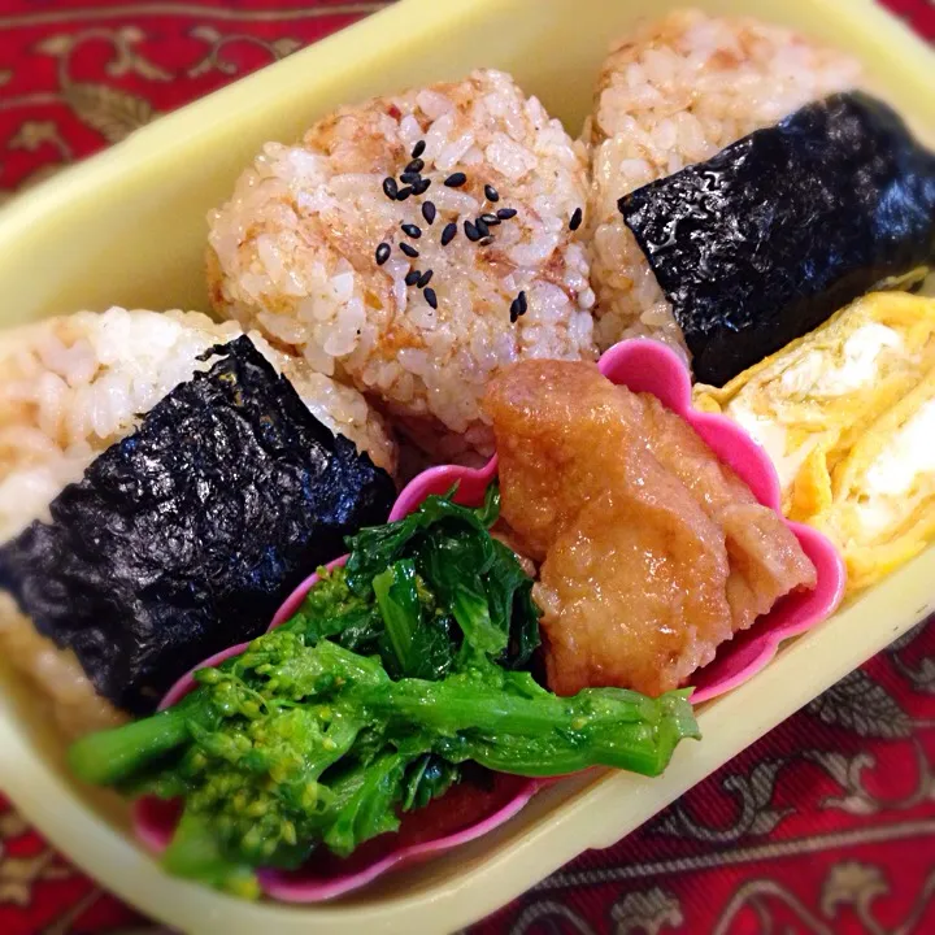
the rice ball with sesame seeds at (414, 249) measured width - 5.5 centimetres.
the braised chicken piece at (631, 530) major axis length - 4.5 centimetres.
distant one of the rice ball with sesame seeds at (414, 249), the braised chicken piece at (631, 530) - The rice ball with sesame seeds.
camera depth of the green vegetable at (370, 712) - 16.4 centimetres.
